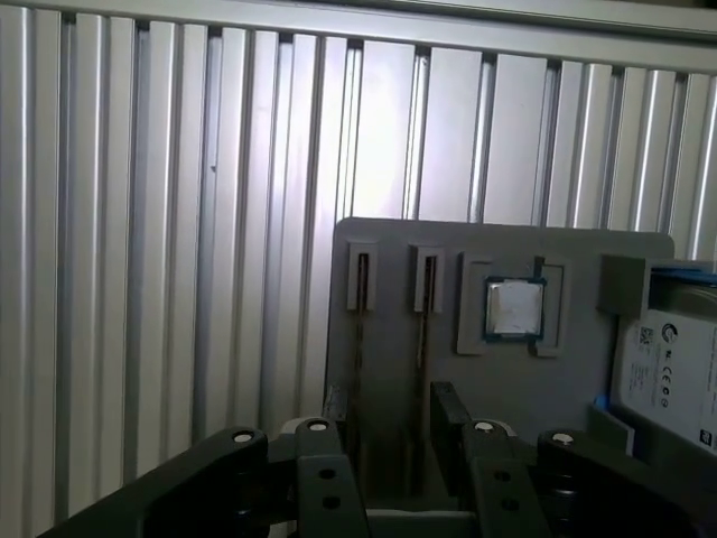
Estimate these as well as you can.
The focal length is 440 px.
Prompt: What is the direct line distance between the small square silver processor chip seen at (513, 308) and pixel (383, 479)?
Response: Around 128 millimeters

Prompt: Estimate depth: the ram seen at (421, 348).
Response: Around 259 millimeters

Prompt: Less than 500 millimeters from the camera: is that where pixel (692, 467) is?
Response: Yes

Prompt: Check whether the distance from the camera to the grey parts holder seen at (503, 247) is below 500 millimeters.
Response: Yes

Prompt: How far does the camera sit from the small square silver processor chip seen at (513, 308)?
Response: Around 250 millimeters

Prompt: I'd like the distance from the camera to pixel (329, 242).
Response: Around 261 millimeters

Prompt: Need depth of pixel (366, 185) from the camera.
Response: Around 259 millimeters

